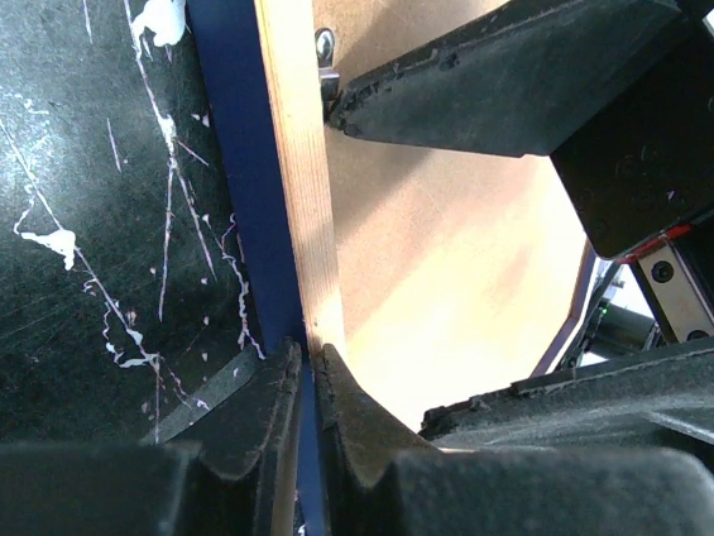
The distance from the camera to the spot at pixel (x=399, y=239) is 19.1 cm.
Measured from the camera, the spot at pixel (x=554, y=315) is 44.5 cm away.
Between the spot at pixel (x=124, y=129) and the spot at pixel (x=210, y=214), the more distant from the lens is the spot at pixel (x=210, y=214).
The distance between the lens and the spot at pixel (x=340, y=372) is 11.4 cm.
The distance separating the spot at pixel (x=554, y=315) and the spot at pixel (x=210, y=214) is roughly 37.6 cm.
The depth of the spot at pixel (x=187, y=358) is 13.4 cm.
